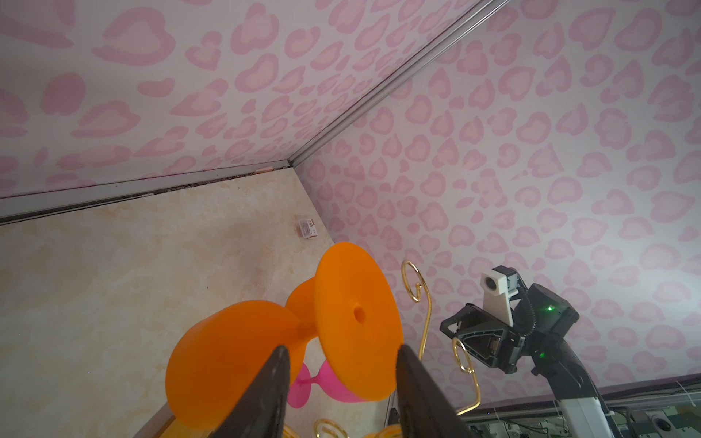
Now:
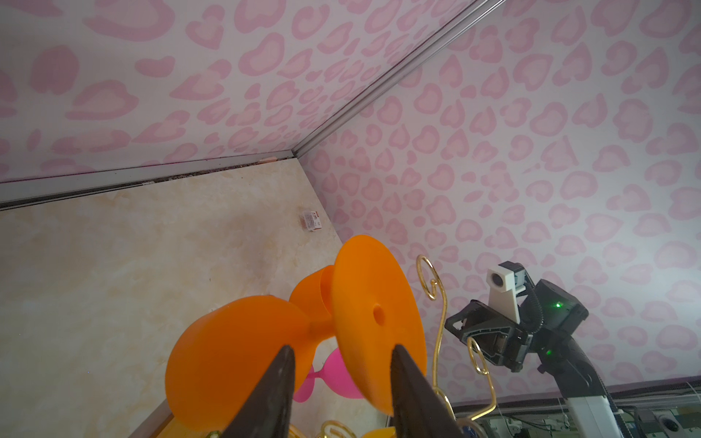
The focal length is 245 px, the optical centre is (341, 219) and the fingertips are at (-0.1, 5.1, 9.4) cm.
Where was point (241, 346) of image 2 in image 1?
[238, 345]
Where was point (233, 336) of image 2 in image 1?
[231, 336]
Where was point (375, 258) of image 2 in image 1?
[358, 263]
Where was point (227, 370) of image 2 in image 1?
[226, 367]
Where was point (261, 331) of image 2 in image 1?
[257, 331]
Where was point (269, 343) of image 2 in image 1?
[264, 344]
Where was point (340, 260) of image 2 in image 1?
[325, 264]
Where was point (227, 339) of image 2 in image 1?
[226, 339]
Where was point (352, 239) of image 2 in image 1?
[336, 245]
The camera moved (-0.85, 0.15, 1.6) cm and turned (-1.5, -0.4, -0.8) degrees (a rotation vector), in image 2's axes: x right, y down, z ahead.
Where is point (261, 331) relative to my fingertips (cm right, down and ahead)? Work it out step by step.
Match in image 1: (257, 331)
Lens distortion: small
With the camera's turn undone = (257, 331) rotated by (1.5, 0.4, 0.8) degrees = (258, 322)
Shift in y = 322 − 331 = -9 px, too small to triangulate
Depth by eye ≈ 15.2 cm
Right of the camera ≈ -4.9 cm
Down from the camera ≈ 6.5 cm
Offset = (right, down, depth) − fingertips = (-4.9, 6.5, 15.2) − (-0.1, 5.1, 9.4) = (-4.8, 1.4, 5.8) cm
Between the fingers? no
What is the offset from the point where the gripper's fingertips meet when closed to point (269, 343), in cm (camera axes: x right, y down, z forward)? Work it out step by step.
Match in image 1: (264, 344)
Lens distortion: small
With the camera's turn undone = (264, 344) rotated by (1.5, 0.4, 0.8) degrees = (265, 335)
Shift in y = 335 − 343 = -8 px, too small to triangulate
Depth by eye ≈ 14.8 cm
Right of the camera ≈ -4.3 cm
Down from the camera ≈ 7.0 cm
Offset = (right, down, depth) − fingertips = (-4.3, 7.0, 14.8) − (-0.1, 5.1, 9.4) = (-4.2, 1.9, 5.4) cm
Between the fingers? no
